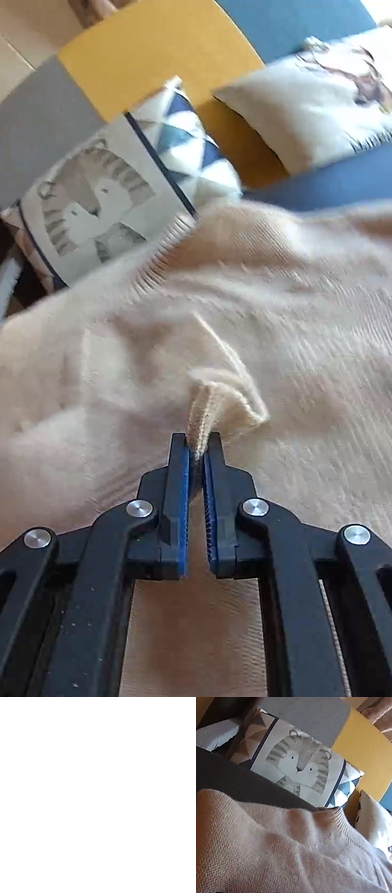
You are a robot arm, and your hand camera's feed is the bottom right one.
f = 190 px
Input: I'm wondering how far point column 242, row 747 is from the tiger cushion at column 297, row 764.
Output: About 21 cm.
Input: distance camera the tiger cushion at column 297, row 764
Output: About 71 cm.
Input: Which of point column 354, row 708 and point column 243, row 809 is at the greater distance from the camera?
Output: Point column 354, row 708.
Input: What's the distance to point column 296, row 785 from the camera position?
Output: About 71 cm.
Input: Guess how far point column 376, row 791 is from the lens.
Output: About 92 cm.
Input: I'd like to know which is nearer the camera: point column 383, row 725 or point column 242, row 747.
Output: Point column 242, row 747.
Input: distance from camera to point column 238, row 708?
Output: About 79 cm.
